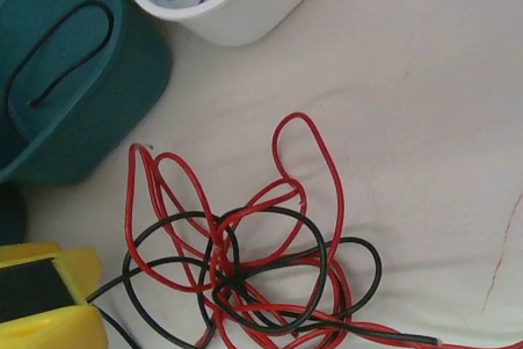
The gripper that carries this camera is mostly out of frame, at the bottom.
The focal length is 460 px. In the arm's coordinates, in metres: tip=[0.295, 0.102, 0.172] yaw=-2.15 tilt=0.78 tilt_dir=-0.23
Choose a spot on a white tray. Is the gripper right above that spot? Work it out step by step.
White tray: pixel (292, 1)
Spot straight below the gripper: (426, 306)
Error right in the image: about -0.072 m
Error up in the image: about 0.186 m
Image right, in the arm's axes = (cos(yaw), sin(yaw)) = (cos(-2.15), sin(-2.15)) = (-0.547, -0.837)
Image up, in the arm's axes = (-sin(yaw), cos(yaw)) = (0.837, -0.547)
Move = error right * image right + error up * image up = -0.072 * (-0.547, -0.837) + 0.186 * (0.837, -0.547) = (0.195, -0.041) m
Goal = tip + move = (0.295, 0.102) + (0.195, -0.041) = (0.490, 0.061) m
Distance to move = sqrt(0.195^2 + (-0.041)^2) = 0.199 m
Lined up (within 0.02 m)? 0.199 >= 0.02, so no
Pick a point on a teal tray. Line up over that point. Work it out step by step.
Teal tray: pixel (130, 118)
Spot straight below the gripper: (426, 306)
Error right in the image: about -0.192 m
Error up in the image: about 0.122 m
Image right, in the arm's axes = (cos(yaw), sin(yaw)) = (cos(-2.15), sin(-2.15)) = (-0.547, -0.837)
Image up, in the arm's axes = (-sin(yaw), cos(yaw)) = (0.837, -0.547)
Move = error right * image right + error up * image up = -0.192 * (-0.547, -0.837) + 0.122 * (0.837, -0.547) = (0.207, 0.094) m
Goal = tip + move = (0.295, 0.102) + (0.207, 0.094) = (0.502, 0.196) m
Distance to move = sqrt(0.207^2 + 0.094^2) = 0.227 m
Already lined up (within 0.02 m)? 0.227 >= 0.02, so no
